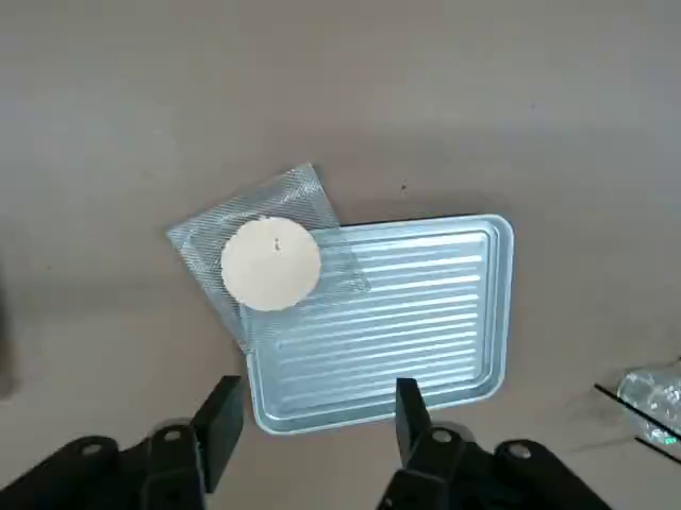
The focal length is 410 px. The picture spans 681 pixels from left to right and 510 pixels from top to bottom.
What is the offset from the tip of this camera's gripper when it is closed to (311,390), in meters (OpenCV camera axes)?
(-0.022, 0.076, 0.247)

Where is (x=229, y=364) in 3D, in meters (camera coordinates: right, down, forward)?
(-0.105, 0.096, 0.381)

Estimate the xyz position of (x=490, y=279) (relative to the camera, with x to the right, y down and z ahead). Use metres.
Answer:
(0.147, 0.019, 0.410)

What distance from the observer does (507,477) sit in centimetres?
9.4

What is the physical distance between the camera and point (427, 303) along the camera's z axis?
1.324ft

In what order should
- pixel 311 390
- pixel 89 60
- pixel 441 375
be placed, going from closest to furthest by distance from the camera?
pixel 89 60, pixel 311 390, pixel 441 375

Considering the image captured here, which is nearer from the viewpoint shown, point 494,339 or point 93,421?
point 93,421

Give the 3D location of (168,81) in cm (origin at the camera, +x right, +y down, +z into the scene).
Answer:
(-13.2, -13.7, 31.1)

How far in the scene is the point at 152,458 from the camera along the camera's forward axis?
95mm

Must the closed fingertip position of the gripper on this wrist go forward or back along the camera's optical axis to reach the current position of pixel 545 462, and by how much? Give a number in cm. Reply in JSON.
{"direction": "back", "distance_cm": 6.3}

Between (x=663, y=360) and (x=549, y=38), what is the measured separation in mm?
398

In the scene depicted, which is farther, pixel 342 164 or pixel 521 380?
pixel 521 380

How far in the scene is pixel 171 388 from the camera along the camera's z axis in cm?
37.6

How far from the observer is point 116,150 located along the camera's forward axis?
12.46 inches

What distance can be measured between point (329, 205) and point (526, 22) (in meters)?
0.232

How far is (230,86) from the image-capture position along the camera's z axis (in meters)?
0.321

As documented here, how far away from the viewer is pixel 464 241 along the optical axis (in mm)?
394

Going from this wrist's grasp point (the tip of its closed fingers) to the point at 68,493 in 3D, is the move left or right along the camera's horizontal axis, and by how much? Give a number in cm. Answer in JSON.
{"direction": "left", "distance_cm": 5.1}

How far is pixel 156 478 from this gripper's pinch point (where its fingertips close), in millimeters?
80

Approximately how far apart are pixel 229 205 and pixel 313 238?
0.075 meters

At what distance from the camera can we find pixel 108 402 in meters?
0.367

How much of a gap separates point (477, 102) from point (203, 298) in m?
0.296

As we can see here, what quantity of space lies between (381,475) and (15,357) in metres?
0.368

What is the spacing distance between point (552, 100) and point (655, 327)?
0.300 metres

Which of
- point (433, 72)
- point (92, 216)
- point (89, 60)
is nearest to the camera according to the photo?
point (89, 60)

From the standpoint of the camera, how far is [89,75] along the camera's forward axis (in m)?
0.301

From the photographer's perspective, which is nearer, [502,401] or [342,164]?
[342,164]
